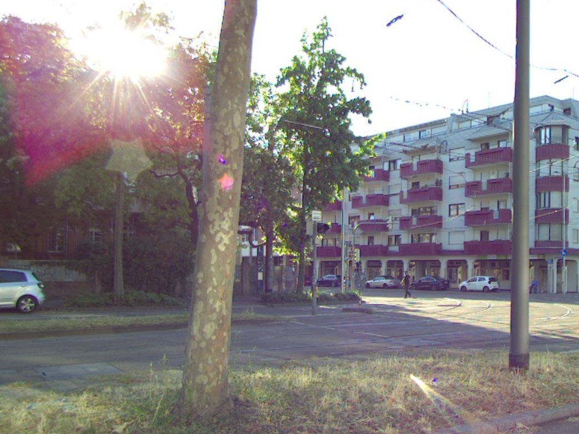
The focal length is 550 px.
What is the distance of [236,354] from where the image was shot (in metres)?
9.71

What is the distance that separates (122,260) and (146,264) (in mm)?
1090

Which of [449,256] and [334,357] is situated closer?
[334,357]

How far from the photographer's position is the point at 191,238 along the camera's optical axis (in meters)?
4.71

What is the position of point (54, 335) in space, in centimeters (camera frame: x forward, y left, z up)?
(1217, 512, -250)

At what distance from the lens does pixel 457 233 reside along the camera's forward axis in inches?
2172

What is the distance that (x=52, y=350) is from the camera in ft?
33.1

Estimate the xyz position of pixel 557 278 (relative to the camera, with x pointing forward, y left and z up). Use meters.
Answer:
(51.65, -26.06, -5.68)

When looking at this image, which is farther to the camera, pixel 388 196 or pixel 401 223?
pixel 388 196

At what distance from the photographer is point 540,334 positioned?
12.8m

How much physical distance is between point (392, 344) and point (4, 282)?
15.1 metres

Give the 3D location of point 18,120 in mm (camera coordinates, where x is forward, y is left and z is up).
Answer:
(20835, 9780, 3303)

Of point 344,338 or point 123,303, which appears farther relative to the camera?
point 123,303

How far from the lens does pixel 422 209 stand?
58.9 meters

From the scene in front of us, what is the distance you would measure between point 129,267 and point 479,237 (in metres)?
35.6

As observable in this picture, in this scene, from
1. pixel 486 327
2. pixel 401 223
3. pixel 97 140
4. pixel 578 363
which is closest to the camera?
pixel 578 363

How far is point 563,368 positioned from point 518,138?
2.95 metres

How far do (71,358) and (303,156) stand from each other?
20247mm

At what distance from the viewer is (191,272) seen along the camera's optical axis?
4.60 meters

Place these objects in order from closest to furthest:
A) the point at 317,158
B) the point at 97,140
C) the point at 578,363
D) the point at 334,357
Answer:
the point at 578,363 → the point at 334,357 → the point at 97,140 → the point at 317,158

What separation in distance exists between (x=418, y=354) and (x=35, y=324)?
8.95 metres

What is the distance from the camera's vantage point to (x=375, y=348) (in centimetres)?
932

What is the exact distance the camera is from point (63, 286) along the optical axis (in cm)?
2598
